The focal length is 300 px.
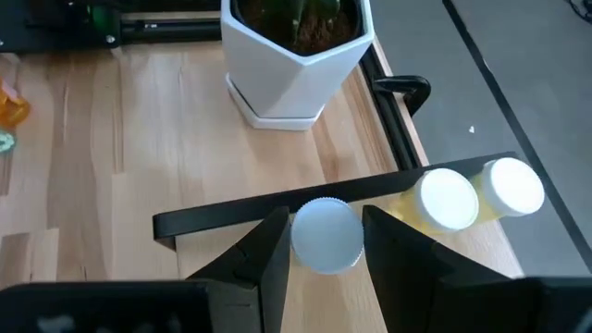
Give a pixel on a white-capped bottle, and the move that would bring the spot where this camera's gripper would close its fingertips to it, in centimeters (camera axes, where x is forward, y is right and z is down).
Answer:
(326, 235), offset (-1.0, -0.3, 0.4)

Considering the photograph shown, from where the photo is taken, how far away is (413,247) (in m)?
0.072

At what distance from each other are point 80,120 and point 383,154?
13.63 inches

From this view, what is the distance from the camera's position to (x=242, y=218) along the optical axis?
0.133m

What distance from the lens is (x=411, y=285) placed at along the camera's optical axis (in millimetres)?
68

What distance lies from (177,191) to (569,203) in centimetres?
179.5

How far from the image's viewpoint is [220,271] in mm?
61

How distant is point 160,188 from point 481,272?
1.012ft

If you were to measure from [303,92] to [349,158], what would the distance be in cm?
11.4

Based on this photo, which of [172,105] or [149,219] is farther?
[172,105]

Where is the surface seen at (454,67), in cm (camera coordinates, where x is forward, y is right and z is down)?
(164.7, 83.7, -55.0)

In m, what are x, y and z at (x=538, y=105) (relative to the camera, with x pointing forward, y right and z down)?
(1.646, 1.305, -0.337)

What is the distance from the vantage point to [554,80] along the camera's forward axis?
175.1cm

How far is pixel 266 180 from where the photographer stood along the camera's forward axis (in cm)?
33.3

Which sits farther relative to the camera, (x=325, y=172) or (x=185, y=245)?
(x=325, y=172)

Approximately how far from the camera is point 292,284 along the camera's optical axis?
15.6cm

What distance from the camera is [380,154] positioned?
1.221 feet

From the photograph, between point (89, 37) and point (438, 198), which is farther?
point (89, 37)
